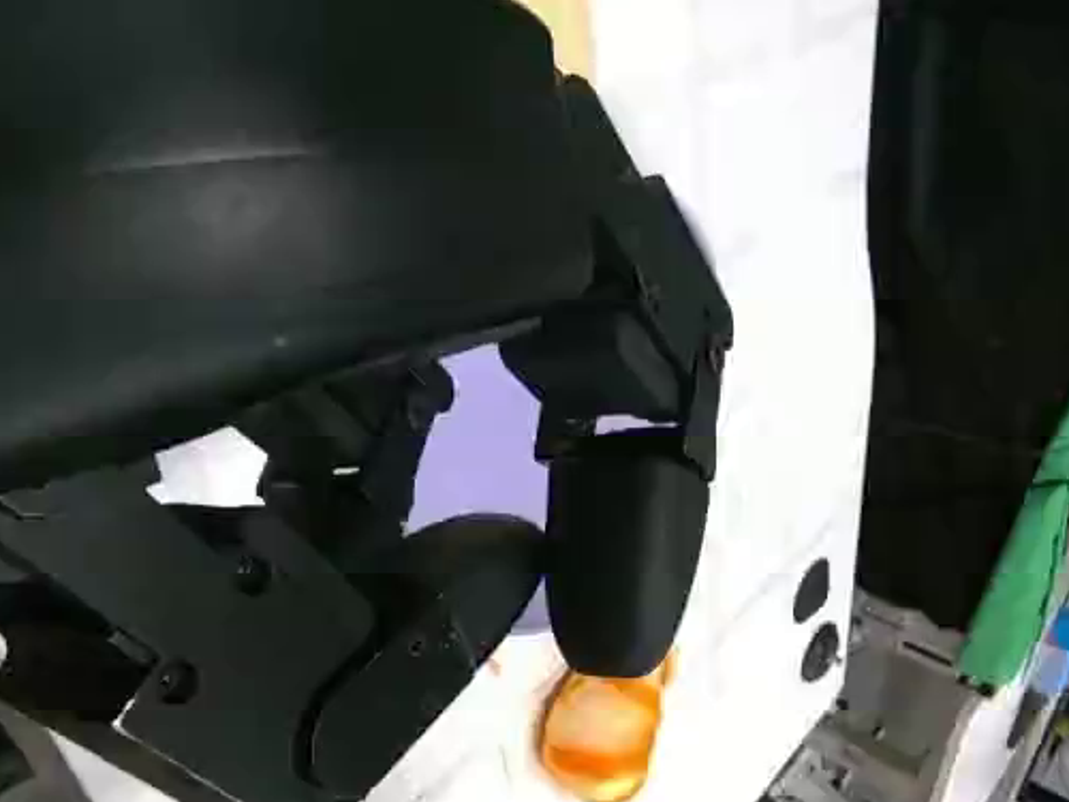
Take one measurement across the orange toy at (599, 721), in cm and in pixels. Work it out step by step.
True size: about 6.3 cm
Endpoints: (542, 709), (655, 734)
Size in pixels = sqrt((655 - 542)^2 + (734 - 709)^2) = 116 px
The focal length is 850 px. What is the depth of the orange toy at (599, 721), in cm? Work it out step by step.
Distance = focal length * true size / size in pixels = 850 * 6.3 / 116 = 46.2 cm
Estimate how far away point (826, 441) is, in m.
0.617
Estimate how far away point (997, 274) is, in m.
0.852
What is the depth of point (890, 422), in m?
0.996
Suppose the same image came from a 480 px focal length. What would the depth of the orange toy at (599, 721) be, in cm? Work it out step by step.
Distance = focal length * true size / size in pixels = 480 * 6.3 / 116 = 26.1 cm
